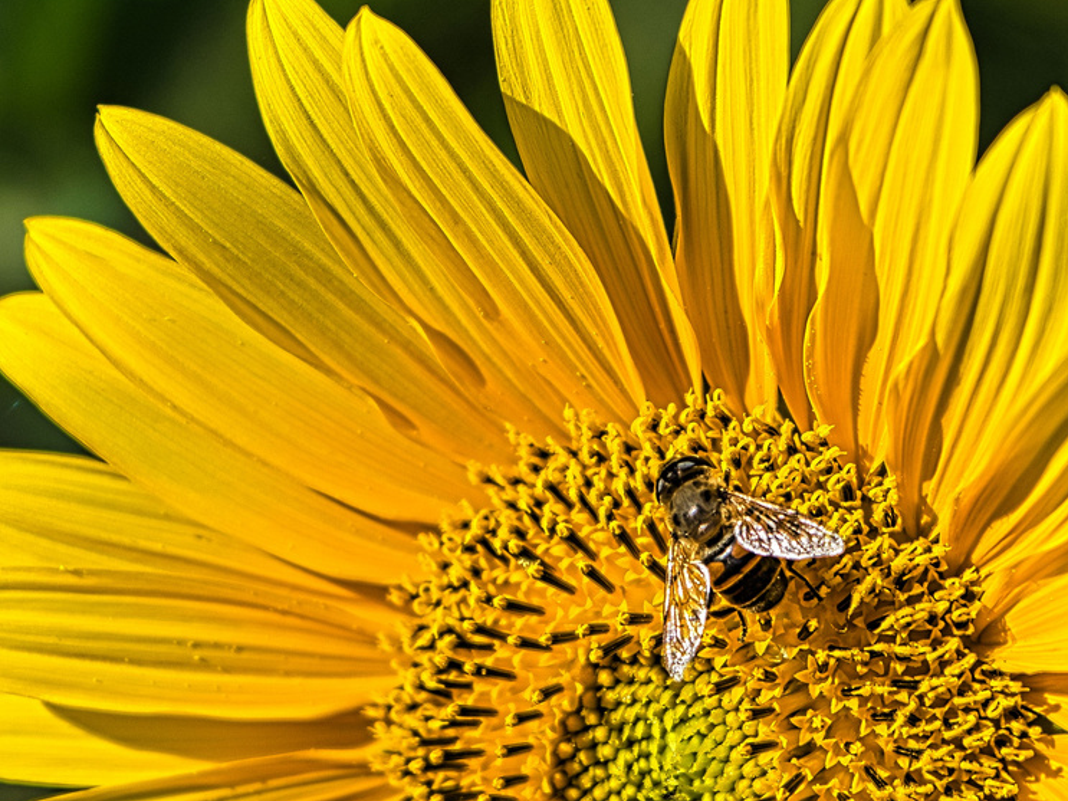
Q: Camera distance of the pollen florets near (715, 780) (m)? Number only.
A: 0.238
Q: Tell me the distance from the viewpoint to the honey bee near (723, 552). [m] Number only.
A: 0.222
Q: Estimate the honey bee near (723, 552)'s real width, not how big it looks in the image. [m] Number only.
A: 0.012
